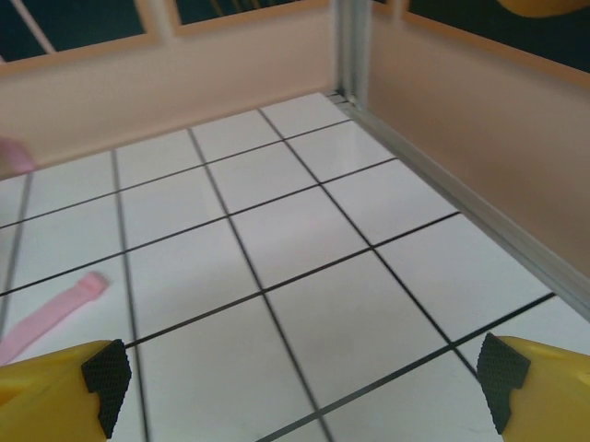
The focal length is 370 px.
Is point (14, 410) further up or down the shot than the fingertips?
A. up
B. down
B
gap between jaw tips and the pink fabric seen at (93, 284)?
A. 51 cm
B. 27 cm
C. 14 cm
B
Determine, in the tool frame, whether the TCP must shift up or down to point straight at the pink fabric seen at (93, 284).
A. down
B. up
A
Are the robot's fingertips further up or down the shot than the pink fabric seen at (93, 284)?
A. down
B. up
A
